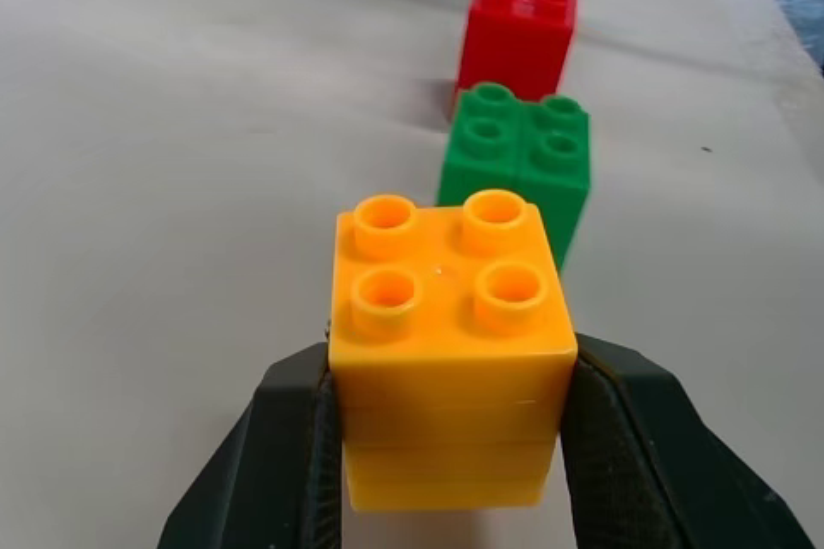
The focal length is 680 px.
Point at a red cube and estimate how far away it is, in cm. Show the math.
Location: (520, 21)
Opposite edges: (466, 24), (569, 42)
Apparent span = sqrt((569 - 466)**2 + (42 - 24)**2) = 105 px
Actual span ~ 3.0 cm
Depth = focal length * actual span / apparent span = 680 * 3.0 / 105 = 19.4 cm
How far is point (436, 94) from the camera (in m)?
0.231
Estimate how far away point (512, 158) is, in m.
0.146
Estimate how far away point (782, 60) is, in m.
0.273
